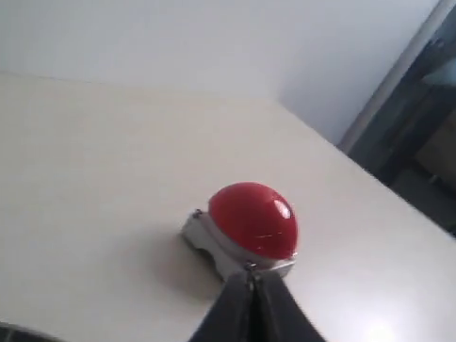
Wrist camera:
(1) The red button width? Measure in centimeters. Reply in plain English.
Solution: I'd say 8.4cm.
